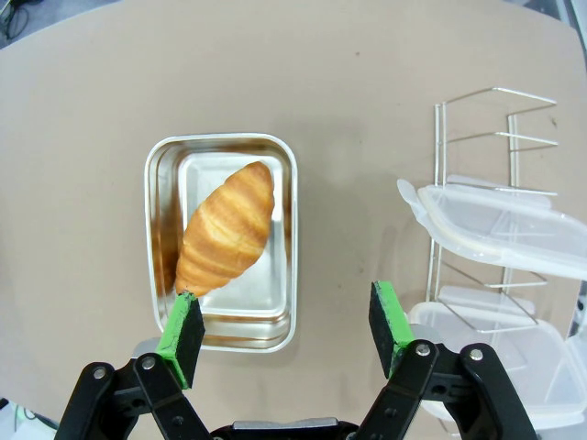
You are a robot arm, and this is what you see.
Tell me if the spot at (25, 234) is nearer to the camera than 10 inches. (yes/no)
No.
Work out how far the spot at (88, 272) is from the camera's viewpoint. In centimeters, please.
34.1
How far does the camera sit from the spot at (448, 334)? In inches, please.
12.0
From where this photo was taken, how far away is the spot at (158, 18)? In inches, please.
12.1
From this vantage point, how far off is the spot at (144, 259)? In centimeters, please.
33.4
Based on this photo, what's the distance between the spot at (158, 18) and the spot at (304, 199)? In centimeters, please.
26.9
